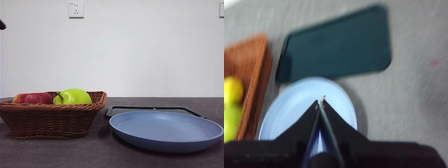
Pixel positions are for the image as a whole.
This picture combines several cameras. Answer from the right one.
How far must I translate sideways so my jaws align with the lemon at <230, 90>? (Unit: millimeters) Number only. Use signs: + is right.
-214

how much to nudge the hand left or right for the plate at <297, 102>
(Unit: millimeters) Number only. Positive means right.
-48

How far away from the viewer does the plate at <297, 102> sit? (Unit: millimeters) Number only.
379

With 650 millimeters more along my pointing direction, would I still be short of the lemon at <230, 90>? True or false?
false

